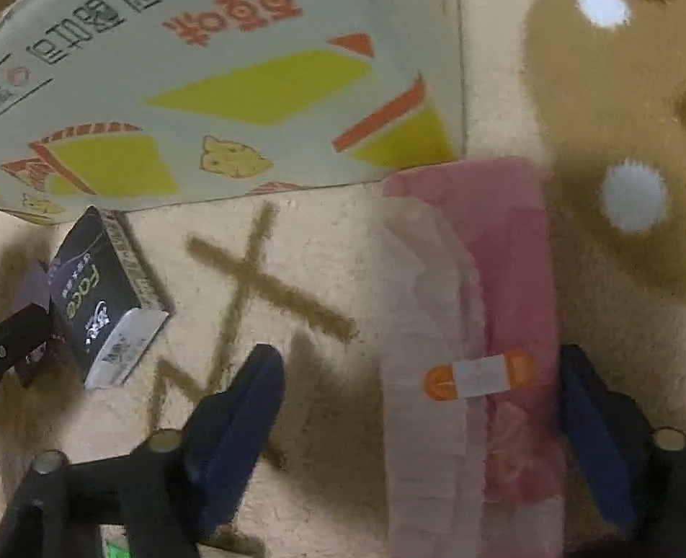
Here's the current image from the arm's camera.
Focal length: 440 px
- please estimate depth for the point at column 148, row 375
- 16.6 cm.
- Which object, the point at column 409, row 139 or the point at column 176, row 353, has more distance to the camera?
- The point at column 176, row 353.
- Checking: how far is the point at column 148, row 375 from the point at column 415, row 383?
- 11.3 cm.
